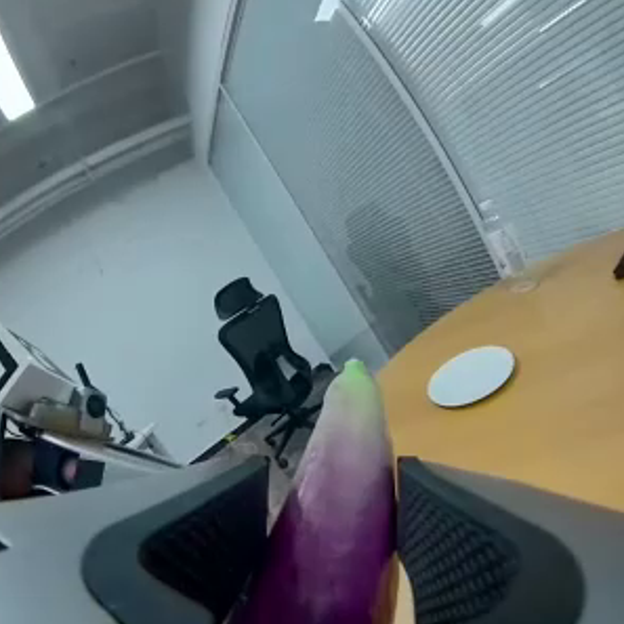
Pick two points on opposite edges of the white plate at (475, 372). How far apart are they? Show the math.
True size ≈ 15.3 cm
Edges: (429, 397), (512, 356)
Size in the image = sqrt((512 - 429)^2 + (397 - 356)^2) = 93 px
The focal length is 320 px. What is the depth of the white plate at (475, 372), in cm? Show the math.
Depth = focal length * true size / size in the image = 320 * 15.3 / 93 = 52.6 cm
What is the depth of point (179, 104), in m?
2.434
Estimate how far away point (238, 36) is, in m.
1.382
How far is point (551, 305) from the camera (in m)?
0.548
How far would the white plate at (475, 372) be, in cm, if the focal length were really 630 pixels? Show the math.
Depth = focal length * true size / size in the image = 630 * 15.3 / 93 = 103.6 cm
